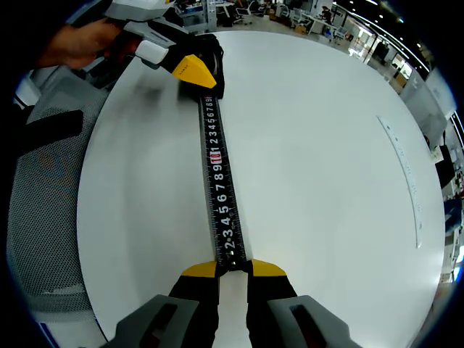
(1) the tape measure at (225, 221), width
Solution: 2.3 centimeters.
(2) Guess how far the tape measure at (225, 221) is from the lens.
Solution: 11.4 centimeters.
